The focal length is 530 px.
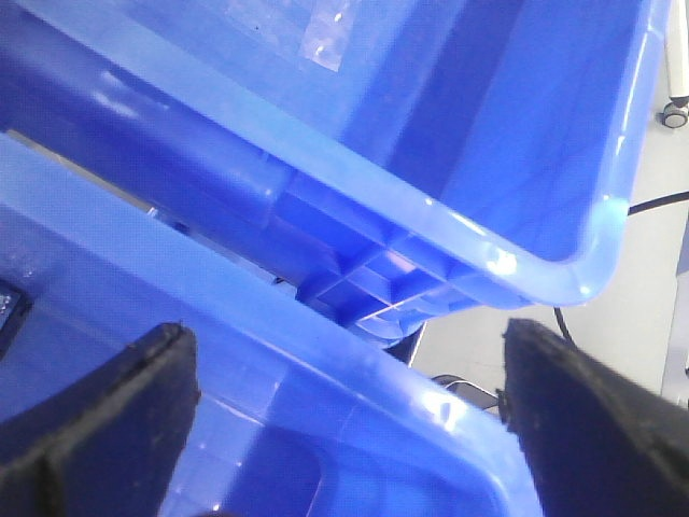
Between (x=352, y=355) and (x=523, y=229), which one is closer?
(x=352, y=355)

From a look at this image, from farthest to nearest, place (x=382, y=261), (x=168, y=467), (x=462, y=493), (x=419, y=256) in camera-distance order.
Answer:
(x=382, y=261) > (x=419, y=256) > (x=462, y=493) > (x=168, y=467)

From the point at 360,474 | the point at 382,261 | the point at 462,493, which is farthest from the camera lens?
the point at 360,474

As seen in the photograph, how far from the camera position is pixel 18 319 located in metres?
0.236

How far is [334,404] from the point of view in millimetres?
156

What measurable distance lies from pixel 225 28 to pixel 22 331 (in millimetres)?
216

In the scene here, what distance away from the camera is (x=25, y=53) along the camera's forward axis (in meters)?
0.153

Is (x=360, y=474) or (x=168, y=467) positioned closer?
(x=168, y=467)

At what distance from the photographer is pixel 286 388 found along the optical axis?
0.167 m

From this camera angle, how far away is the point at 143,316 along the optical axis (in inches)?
6.83

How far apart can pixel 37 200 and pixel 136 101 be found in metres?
0.045

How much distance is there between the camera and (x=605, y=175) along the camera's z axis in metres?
0.191

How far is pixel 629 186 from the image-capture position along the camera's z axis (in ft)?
0.627

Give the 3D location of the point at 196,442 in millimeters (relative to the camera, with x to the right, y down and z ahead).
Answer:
(-71, 98, 256)

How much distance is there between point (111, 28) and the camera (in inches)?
5.74

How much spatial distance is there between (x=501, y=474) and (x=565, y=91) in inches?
7.35

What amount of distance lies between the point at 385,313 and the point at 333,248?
57 millimetres

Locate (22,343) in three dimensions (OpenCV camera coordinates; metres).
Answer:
(-0.146, 0.048, 0.242)

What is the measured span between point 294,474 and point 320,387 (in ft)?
0.477

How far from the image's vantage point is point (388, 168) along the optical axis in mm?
342

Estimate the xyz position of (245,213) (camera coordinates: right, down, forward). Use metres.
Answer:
(-0.032, -0.008, 0.173)

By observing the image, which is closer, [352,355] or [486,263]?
[352,355]

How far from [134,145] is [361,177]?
7.4 centimetres
